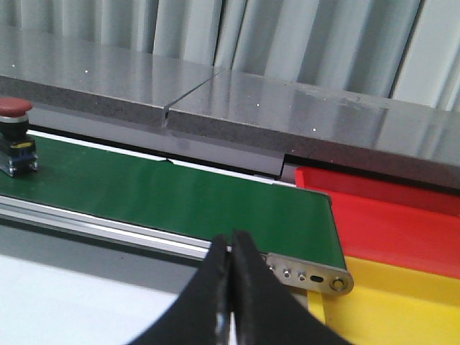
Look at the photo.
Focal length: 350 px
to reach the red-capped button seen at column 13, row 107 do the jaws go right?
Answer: No
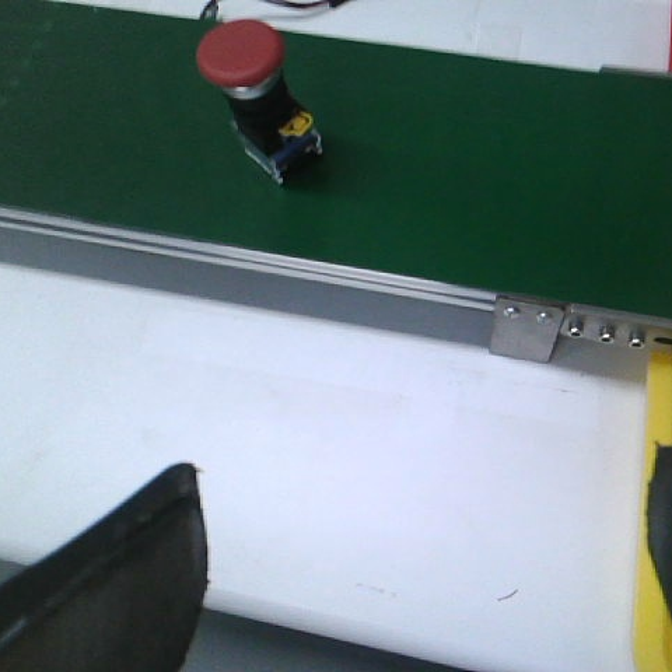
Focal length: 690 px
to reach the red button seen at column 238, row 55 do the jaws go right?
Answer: No
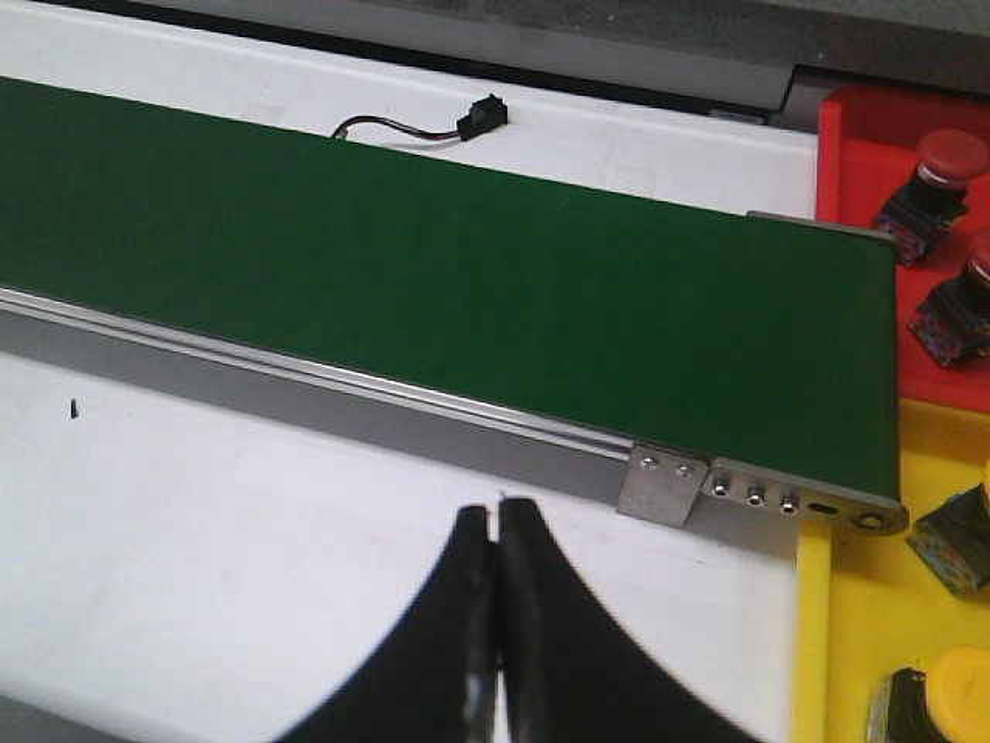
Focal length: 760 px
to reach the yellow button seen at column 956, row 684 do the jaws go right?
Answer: Yes
